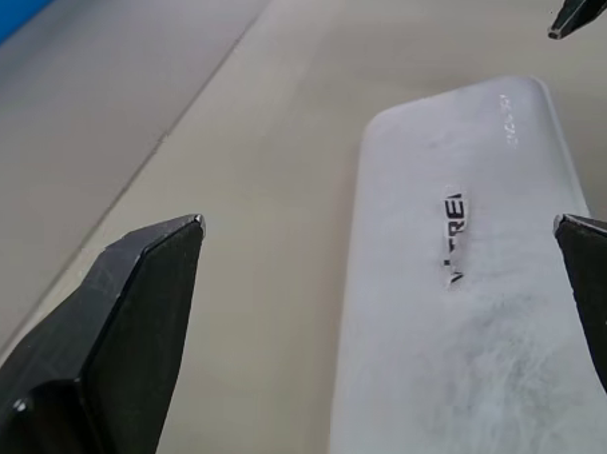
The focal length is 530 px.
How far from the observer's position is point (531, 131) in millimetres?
216

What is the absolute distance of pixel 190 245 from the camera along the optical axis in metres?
0.10

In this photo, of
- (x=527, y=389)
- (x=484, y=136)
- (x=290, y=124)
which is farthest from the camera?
(x=290, y=124)

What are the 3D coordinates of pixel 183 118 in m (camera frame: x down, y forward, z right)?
(-0.064, 0.313, -0.070)

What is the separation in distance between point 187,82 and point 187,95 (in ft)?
0.05

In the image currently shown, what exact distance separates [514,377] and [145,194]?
0.20 m

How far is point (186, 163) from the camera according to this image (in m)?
0.29

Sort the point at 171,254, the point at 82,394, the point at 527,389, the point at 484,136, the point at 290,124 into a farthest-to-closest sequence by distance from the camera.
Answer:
the point at 290,124 → the point at 484,136 → the point at 527,389 → the point at 171,254 → the point at 82,394

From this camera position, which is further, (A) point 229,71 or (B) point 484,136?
(A) point 229,71

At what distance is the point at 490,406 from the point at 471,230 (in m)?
0.07

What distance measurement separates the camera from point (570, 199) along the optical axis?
18.7 cm

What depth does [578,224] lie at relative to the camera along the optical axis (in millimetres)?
93

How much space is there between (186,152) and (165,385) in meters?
0.23

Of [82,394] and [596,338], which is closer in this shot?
[82,394]

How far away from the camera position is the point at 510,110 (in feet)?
0.75

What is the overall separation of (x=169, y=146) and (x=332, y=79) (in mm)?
107

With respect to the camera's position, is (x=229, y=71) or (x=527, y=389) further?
(x=229, y=71)

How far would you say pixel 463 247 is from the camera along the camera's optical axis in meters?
0.18

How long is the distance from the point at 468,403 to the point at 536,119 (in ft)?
0.43

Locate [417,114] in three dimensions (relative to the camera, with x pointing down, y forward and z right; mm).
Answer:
(-54, 248, 54)

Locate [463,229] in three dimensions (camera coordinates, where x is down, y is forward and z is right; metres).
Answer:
(0.001, 0.191, 0.058)

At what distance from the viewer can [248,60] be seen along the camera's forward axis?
34.8 cm

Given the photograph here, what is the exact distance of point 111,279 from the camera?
0.07m
